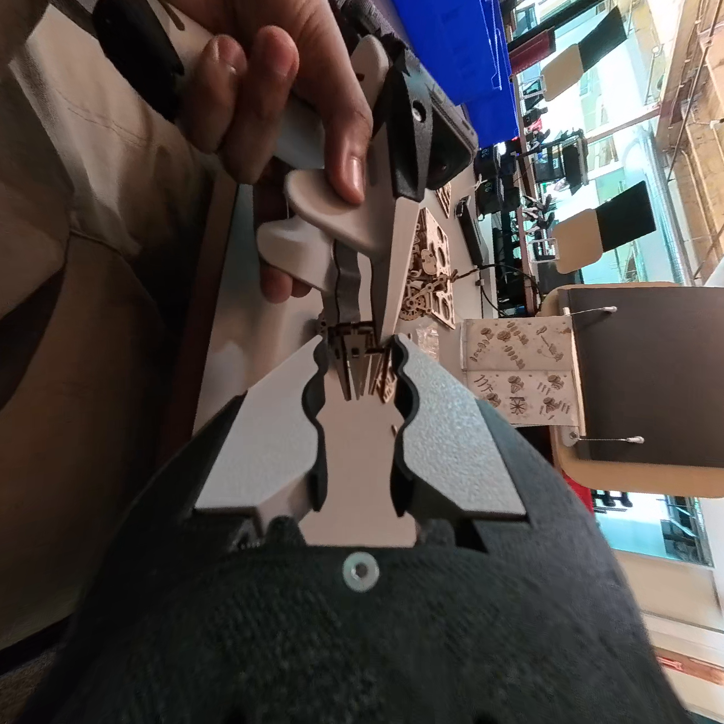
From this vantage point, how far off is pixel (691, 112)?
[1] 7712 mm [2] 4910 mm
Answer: 2
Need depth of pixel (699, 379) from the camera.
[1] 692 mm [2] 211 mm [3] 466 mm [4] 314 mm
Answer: 3
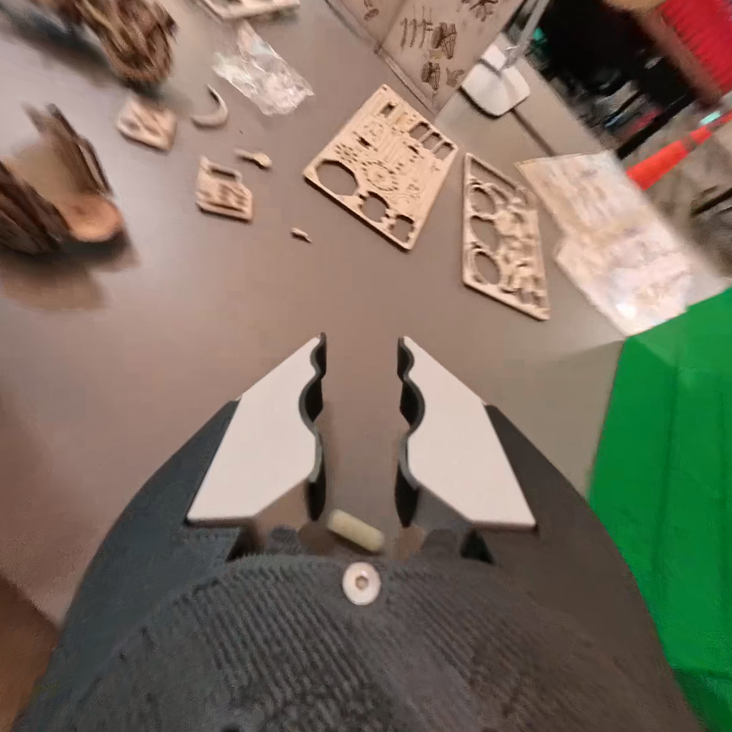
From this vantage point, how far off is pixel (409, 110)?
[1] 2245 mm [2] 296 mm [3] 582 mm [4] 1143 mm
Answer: 2
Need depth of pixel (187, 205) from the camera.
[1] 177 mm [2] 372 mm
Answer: 1
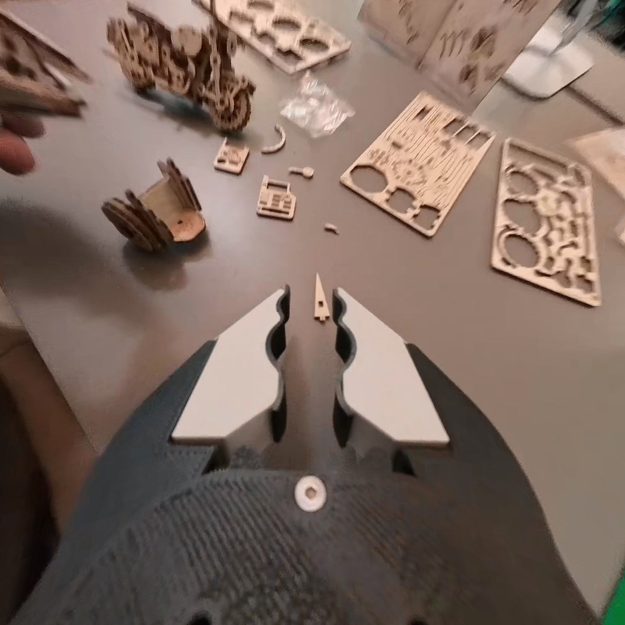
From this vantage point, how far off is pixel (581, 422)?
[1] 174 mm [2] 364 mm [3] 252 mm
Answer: 1
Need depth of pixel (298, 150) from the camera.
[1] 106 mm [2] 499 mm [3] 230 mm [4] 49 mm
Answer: 3
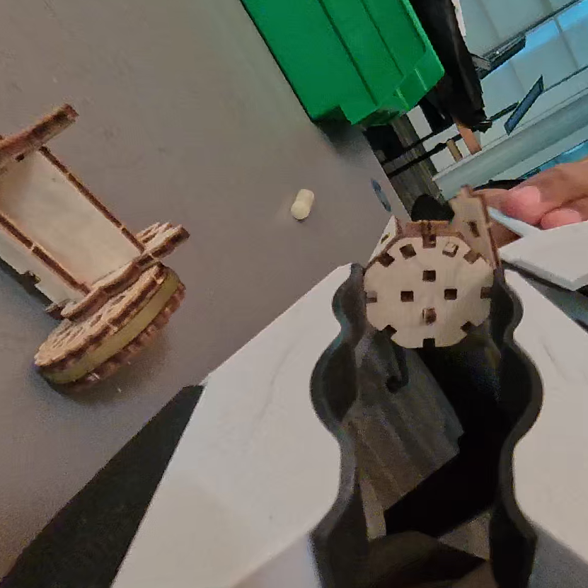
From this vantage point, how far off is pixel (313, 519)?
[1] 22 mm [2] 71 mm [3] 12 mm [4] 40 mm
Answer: 2
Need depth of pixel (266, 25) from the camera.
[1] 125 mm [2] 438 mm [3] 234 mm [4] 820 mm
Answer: 2
